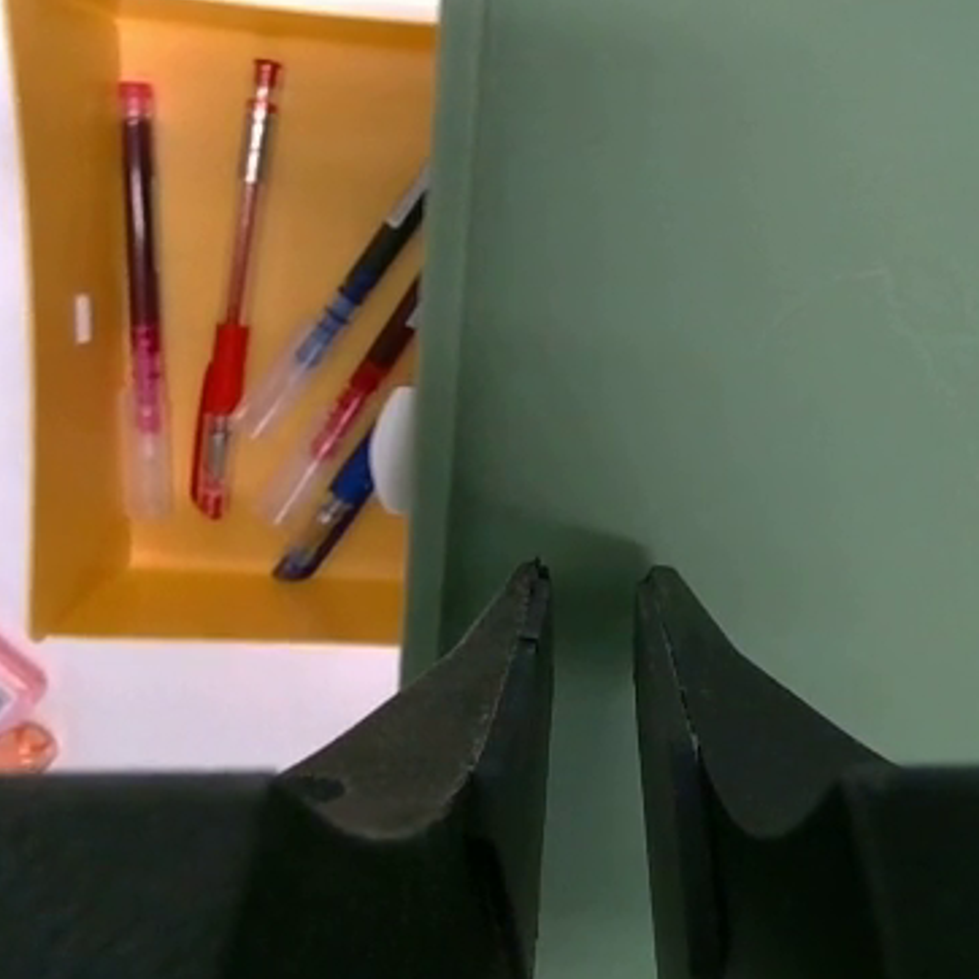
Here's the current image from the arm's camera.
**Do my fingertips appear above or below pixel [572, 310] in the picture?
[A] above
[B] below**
B

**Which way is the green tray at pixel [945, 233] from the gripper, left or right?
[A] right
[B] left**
A

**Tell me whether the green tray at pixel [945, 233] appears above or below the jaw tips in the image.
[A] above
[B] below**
A

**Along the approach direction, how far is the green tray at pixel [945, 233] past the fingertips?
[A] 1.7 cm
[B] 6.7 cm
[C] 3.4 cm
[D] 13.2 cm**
C

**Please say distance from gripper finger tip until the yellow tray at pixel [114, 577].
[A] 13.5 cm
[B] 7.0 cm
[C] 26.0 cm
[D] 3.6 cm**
C

